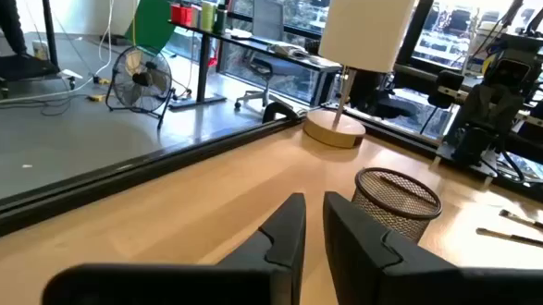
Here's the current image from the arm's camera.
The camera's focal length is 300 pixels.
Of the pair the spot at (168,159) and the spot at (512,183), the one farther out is the spot at (512,183).
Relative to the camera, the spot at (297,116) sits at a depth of 0.7 meters.
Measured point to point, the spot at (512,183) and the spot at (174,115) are 2.9 meters apart.
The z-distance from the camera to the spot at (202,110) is 3.3 meters.
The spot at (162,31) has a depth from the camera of 4.3 meters.
